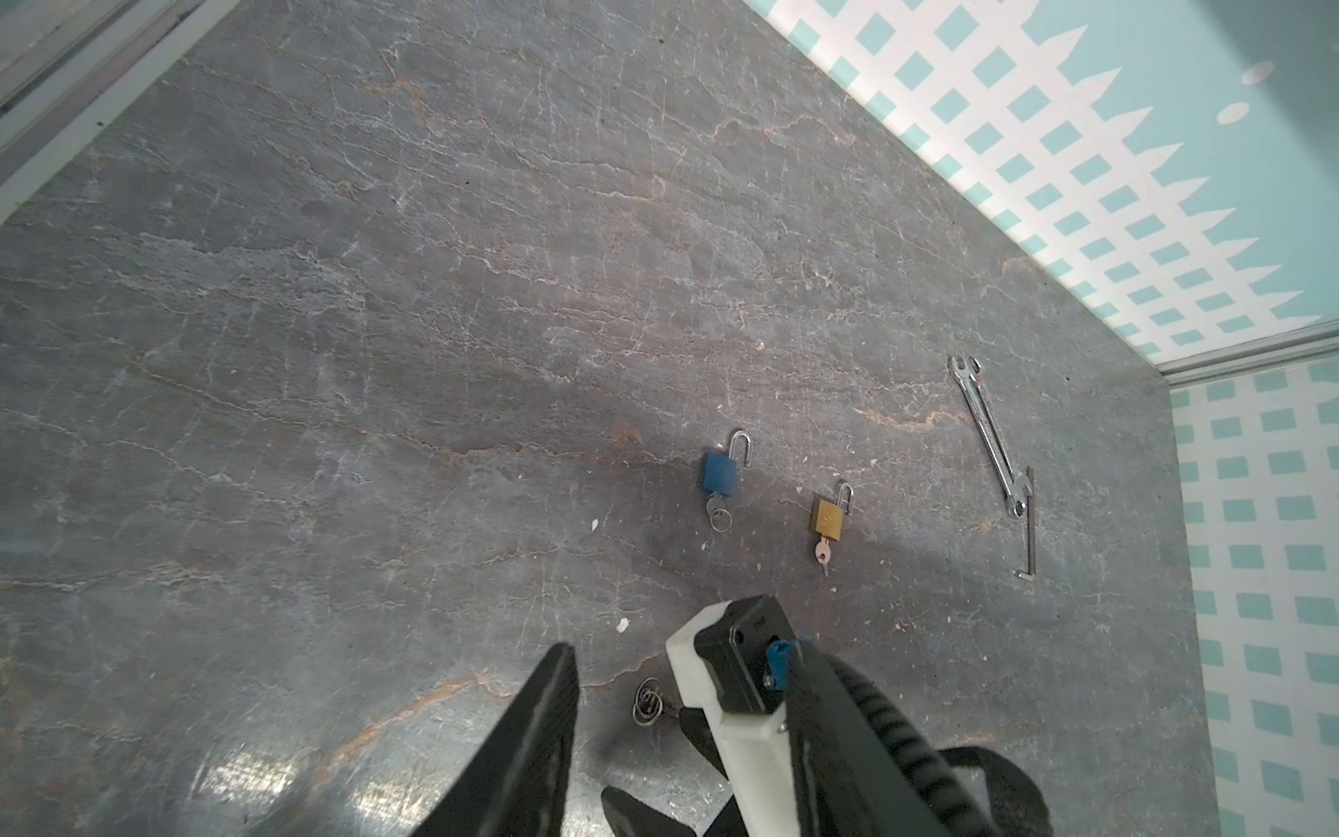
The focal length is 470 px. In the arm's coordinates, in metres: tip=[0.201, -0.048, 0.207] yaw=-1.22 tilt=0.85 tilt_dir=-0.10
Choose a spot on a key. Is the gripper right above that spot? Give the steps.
Key: at (646, 702)
Going straight down, the gripper lands at: (519, 593)
Error right in the image ≈ 0.080 m
Error up in the image ≈ -0.062 m
Image right, in the arm's axes = (cos(yaw), sin(yaw)) = (cos(-1.22), sin(-1.22)) = (0.344, -0.939)
Image up, in the arm's axes = (-sin(yaw), cos(yaw)) = (0.939, 0.344)
Move = error right * image right + error up * image up = 0.080 * (0.344, -0.939) + (-0.062) * (0.939, 0.344) = (-0.031, -0.096) m
Target = tip + move = (0.201, -0.048) + (-0.031, -0.096) = (0.170, -0.144) m
Distance to move = sqrt((-0.031)^2 + (-0.096)^2) = 0.101 m
Lined up (within 0.02 m)? 0.101 >= 0.02, so no
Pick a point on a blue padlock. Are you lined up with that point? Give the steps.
Blue padlock: at (720, 472)
Going straight down, the gripper lands at: (519, 593)
Error right in the image ≈ 0.129 m
Error up in the image ≈ 0.070 m
Image right, in the arm's axes = (cos(yaw), sin(yaw)) = (cos(-1.22), sin(-1.22)) = (0.344, -0.939)
Image up, in the arm's axes = (-sin(yaw), cos(yaw)) = (0.939, 0.344)
Move = error right * image right + error up * image up = 0.129 * (0.344, -0.939) + 0.070 * (0.939, 0.344) = (0.110, -0.097) m
Target = tip + move = (0.201, -0.048) + (0.110, -0.097) = (0.311, -0.145) m
Distance to move = sqrt(0.110^2 + (-0.097)^2) = 0.147 m
Lined up (within 0.02 m)? 0.147 >= 0.02, so no
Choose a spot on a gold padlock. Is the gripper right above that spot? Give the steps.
Gold padlock: at (828, 517)
Going straight down, the gripper lands at: (519, 593)
Error right in the image ≈ 0.225 m
Error up in the image ≈ 0.042 m
Image right, in the arm's axes = (cos(yaw), sin(yaw)) = (cos(-1.22), sin(-1.22)) = (0.344, -0.939)
Image up, in the arm's axes = (-sin(yaw), cos(yaw)) = (0.939, 0.344)
Move = error right * image right + error up * image up = 0.225 * (0.344, -0.939) + 0.042 * (0.939, 0.344) = (0.117, -0.197) m
Target = tip + move = (0.201, -0.048) + (0.117, -0.197) = (0.318, -0.245) m
Distance to move = sqrt(0.117^2 + (-0.197)^2) = 0.229 m
Lined up (within 0.02 m)? 0.229 >= 0.02, so no
